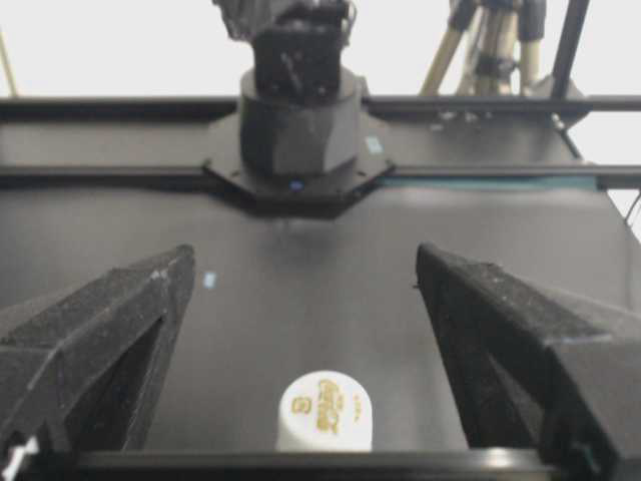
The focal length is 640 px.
Q: Point to the cap, then give the depth in cm.
A: (325, 409), 17.5 centimeters
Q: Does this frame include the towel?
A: No.
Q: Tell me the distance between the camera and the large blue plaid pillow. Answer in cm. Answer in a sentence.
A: This photo doesn't show any large blue plaid pillow.
Q: Depth order question: does the spot at (283, 188) come after the spot at (263, 301) going away from the camera?
A: Yes.
